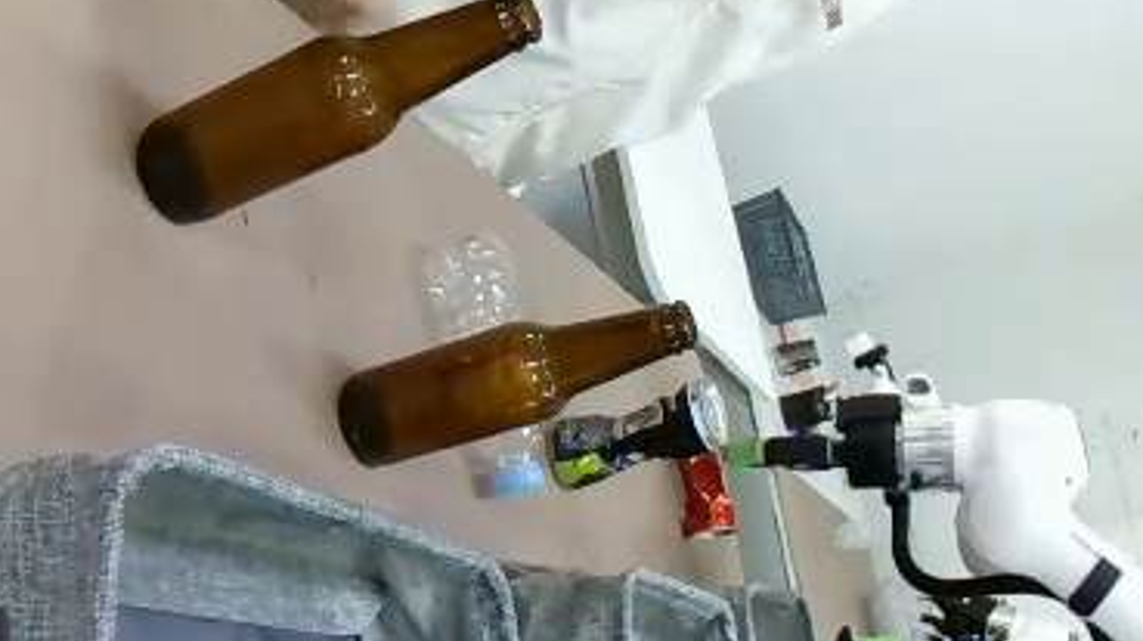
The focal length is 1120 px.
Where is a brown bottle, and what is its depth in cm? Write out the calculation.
Position in the image: (332, 97)
Opposite edges: (311, 41), (365, 149)
Span in pixels = sqrt((365 - 311)^2 + (149 - 41)^2) = 121 px
Real span ≈ 5.2 cm
Distance from the camera = focal length * real span / span in pixels = 1120 * 5.2 / 121 = 48.1 cm
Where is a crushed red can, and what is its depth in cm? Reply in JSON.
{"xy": [704, 490], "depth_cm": 113.1}
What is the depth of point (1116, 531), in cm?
318.3
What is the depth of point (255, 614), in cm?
47.2
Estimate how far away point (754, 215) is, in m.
2.333
